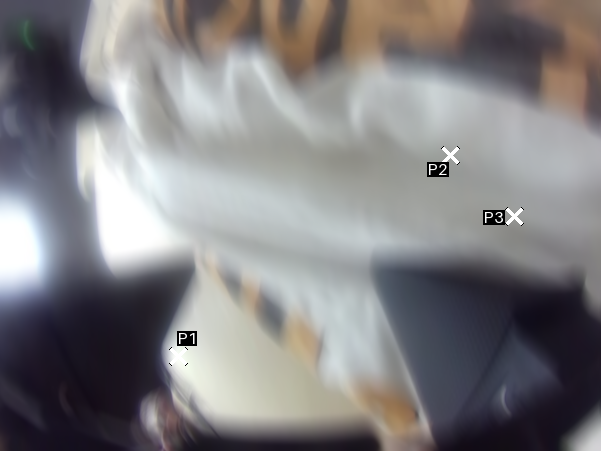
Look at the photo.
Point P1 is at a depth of 0.350 metres.
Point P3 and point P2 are 0.033 metres apart.
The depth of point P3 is 0.077 metres.
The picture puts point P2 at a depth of 0.075 metres.
